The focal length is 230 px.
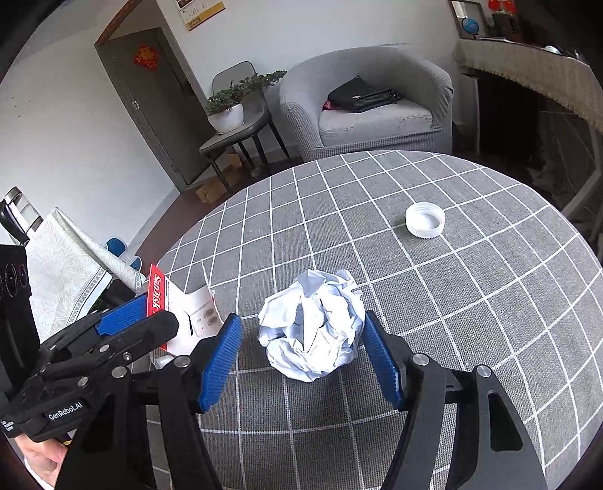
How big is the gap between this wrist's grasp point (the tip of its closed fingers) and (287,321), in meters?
0.027

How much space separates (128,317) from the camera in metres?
0.141

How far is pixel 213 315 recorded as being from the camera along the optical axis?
0.546 ft

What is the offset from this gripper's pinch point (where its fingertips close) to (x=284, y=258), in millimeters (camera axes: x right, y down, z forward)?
(-14, -33, 57)

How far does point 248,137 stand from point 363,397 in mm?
1239

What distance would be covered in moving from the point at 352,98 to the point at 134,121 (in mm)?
2016

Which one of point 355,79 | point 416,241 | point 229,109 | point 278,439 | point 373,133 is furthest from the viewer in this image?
point 229,109

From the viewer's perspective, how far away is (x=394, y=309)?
126mm

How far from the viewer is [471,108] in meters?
0.841

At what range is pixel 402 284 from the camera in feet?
0.442

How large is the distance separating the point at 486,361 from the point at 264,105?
1.509 meters

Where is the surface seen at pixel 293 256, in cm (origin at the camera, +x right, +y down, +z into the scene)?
(-0.6, 0.2, 18.5)

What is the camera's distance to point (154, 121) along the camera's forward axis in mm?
1688

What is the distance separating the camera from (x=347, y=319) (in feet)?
0.344

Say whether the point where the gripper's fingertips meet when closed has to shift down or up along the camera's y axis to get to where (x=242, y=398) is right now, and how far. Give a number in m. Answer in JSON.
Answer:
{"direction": "down", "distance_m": 0.052}

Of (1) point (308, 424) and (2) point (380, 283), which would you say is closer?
(1) point (308, 424)

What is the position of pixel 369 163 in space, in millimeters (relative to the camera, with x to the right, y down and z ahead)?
(78, -103, 241)

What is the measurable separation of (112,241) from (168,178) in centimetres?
91.0

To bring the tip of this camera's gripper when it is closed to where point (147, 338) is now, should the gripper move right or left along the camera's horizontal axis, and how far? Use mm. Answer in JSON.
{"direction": "left", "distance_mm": 85}

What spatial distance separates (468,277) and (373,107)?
1007 mm

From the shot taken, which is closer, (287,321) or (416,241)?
(287,321)

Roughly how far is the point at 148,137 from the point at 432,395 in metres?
2.523

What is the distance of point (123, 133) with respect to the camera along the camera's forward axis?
1.423 metres

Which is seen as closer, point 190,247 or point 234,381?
point 234,381

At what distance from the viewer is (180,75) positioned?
1.786 m

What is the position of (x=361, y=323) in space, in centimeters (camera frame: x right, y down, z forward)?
(3.0, 3.4, 10.8)

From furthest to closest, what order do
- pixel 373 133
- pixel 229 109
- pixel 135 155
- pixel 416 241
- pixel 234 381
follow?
1. pixel 135 155
2. pixel 229 109
3. pixel 373 133
4. pixel 416 241
5. pixel 234 381
